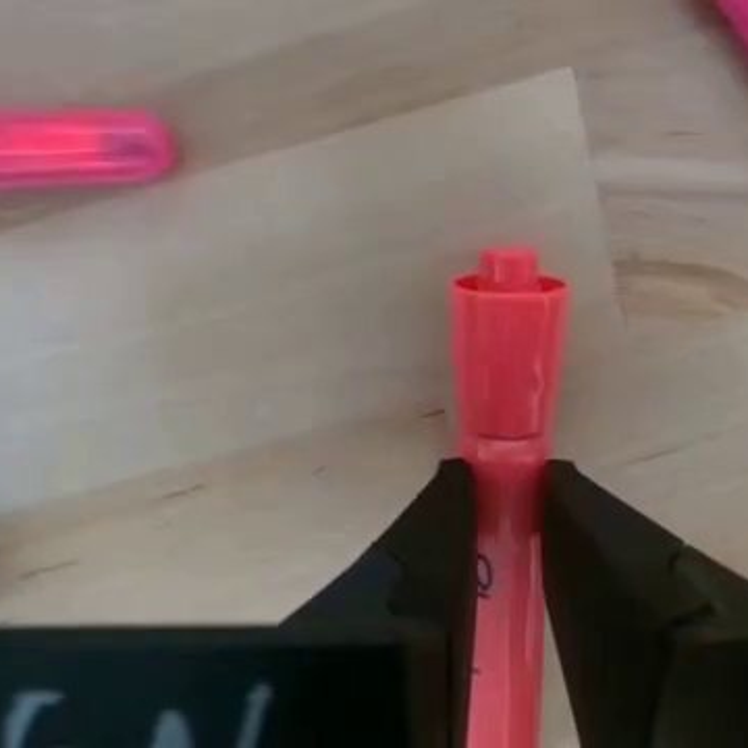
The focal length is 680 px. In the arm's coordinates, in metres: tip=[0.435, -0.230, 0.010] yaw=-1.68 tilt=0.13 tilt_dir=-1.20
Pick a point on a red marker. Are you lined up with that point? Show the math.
Red marker: pixel (505, 375)
Spot straight below the gripper: (512, 497)
Error right in the image: about -0.003 m
Error up in the image: about 0.023 m
Image right, in the arm's axes = (cos(yaw), sin(yaw)) = (cos(-1.68), sin(-1.68)) = (-0.109, -0.994)
Image up, in the arm's axes = (-sin(yaw), cos(yaw)) = (0.994, -0.109)
Move = error right * image right + error up * image up = -0.003 * (-0.109, -0.994) + 0.023 * (0.994, -0.109) = (0.023, 0.000) m
Goal = tip + move = (0.435, -0.230) + (0.023, 0.000) = (0.458, -0.230) m
Length of the move = sqrt(0.023^2 + 0.000^2) = 0.023 m
Lined up (within 0.02 m)? 0.023 >= 0.02, so no
